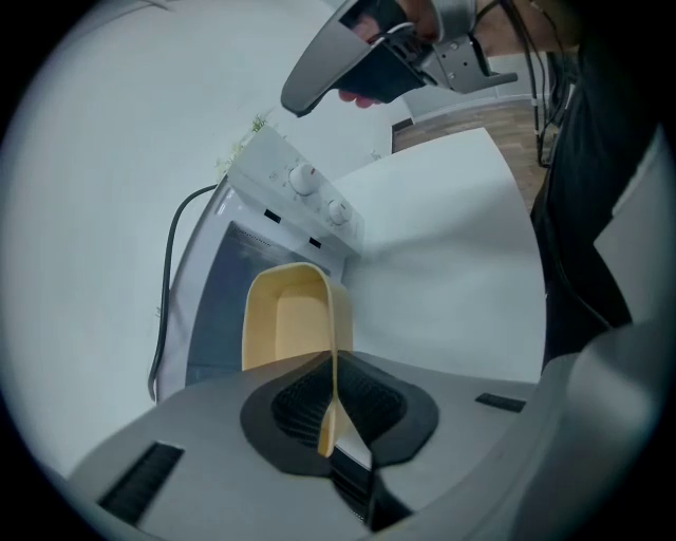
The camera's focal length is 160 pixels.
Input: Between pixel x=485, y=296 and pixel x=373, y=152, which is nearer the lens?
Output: Pixel x=485, y=296.
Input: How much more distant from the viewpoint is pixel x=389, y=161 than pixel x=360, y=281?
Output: 11.9 cm.
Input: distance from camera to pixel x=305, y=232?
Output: 24.4 cm.
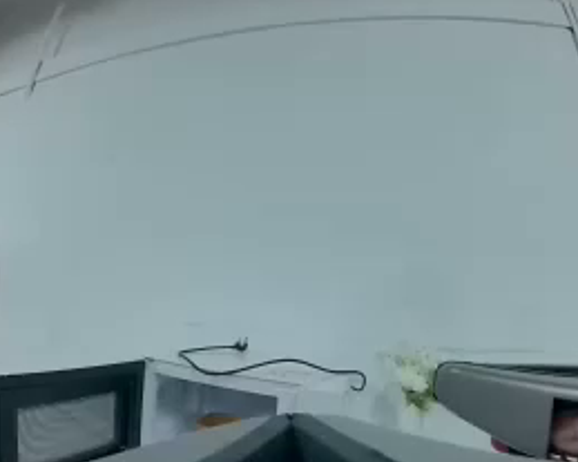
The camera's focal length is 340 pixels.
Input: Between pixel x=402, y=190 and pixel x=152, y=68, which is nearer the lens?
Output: Pixel x=402, y=190.
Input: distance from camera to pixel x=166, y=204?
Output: 119.8 cm.
